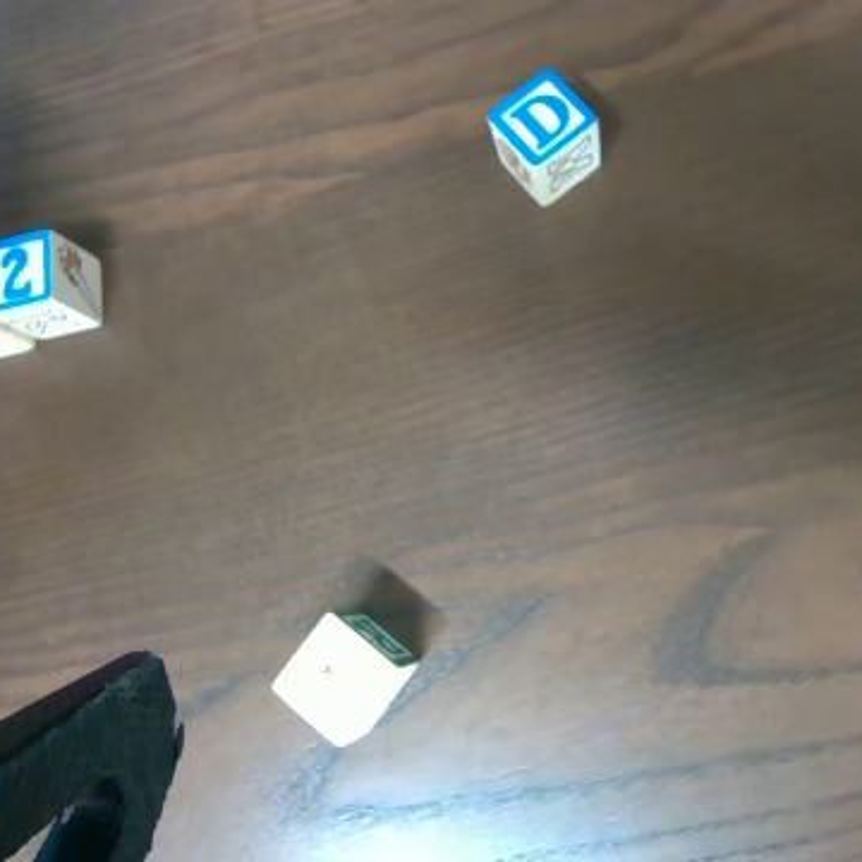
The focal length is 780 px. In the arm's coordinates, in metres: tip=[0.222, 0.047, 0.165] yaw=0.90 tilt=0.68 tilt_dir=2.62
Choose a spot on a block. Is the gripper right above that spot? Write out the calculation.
Block: pixel (542, 120)
Spot straight below the gripper: (605, 654)
Error right in the image: about -0.017 m
Error up in the image: about 0.184 m
Image right, in the arm's axes = (cos(yaw), sin(yaw)) = (cos(0.90), sin(0.90)) = (0.622, 0.783)
Image up, in the arm's axes = (-sin(yaw), cos(yaw)) = (-0.783, 0.622)
Move = error right * image right + error up * image up = -0.017 * (0.622, 0.783) + 0.184 * (-0.783, 0.622) = (-0.155, 0.101) m
New position = tip + move = (0.222, 0.047) + (-0.155, 0.101) = (0.067, 0.148) m
Distance to move = sqrt((-0.155)^2 + 0.101^2) = 0.185 m
Lined up (within 0.02 m)? 0.185 >= 0.02, so no
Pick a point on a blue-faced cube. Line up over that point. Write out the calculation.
Blue-faced cube: pixel (44, 288)
Spot straight below the gripper: (605, 654)
Error right in the image: about -0.202 m
Error up in the image: about 0.129 m
Image right, in the arm's axes = (cos(yaw), sin(yaw)) = (cos(0.90), sin(0.90)) = (0.622, 0.783)
Image up, in the arm's axes = (-sin(yaw), cos(yaw)) = (-0.783, 0.622)
Move = error right * image right + error up * image up = -0.202 * (0.622, 0.783) + 0.129 * (-0.783, 0.622) = (-0.227, -0.078) m
New position = tip + move = (0.222, 0.047) + (-0.227, -0.078) = (-0.005, -0.031) m
Distance to move = sqrt((-0.227)^2 + (-0.078)^2) = 0.240 m
Lined up before moving (within 0.02 m)? 0.240 >= 0.02, so no
